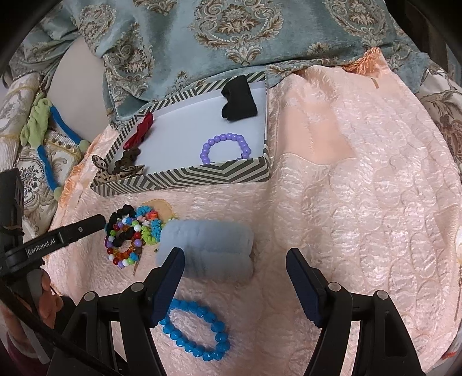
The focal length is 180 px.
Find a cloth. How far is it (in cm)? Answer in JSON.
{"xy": [220, 257], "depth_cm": 11.9}
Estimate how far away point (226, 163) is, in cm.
16.3
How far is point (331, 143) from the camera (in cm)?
17.4
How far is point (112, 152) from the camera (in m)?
0.32
